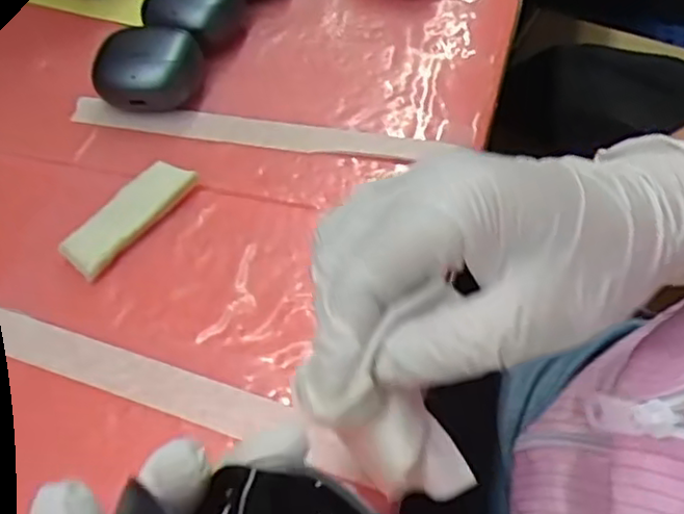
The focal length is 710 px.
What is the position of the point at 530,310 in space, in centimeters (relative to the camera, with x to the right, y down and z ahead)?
(5.2, 1.5, 19.6)

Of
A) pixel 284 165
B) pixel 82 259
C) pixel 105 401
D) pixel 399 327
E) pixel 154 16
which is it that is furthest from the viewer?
pixel 154 16

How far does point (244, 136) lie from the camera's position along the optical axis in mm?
371

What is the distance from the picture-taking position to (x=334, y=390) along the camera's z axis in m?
0.202

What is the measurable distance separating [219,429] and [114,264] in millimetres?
98

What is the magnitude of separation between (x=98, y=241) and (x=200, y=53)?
13.4 centimetres

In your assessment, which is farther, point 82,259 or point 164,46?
point 164,46

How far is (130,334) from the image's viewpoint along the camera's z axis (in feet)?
0.999

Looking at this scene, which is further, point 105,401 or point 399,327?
point 105,401

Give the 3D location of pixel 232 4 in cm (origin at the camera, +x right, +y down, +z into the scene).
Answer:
(-6.4, -14.7, 41.1)

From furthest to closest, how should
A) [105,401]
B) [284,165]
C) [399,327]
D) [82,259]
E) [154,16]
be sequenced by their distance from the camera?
[154,16]
[284,165]
[82,259]
[105,401]
[399,327]

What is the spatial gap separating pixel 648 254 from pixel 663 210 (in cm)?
1.6

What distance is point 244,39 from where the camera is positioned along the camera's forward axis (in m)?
0.421

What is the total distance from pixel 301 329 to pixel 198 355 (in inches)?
1.77

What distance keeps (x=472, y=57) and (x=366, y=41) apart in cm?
6.2

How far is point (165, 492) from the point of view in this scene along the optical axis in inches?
6.50

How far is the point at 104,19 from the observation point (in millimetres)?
435

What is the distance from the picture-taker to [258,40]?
1.377 ft

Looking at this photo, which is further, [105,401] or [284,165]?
[284,165]

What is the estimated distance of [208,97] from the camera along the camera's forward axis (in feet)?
1.281

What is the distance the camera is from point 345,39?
1.344 ft

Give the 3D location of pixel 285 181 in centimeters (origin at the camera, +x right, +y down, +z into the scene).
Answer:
(-2.8, -3.7, 35.1)

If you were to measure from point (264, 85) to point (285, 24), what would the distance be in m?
0.052
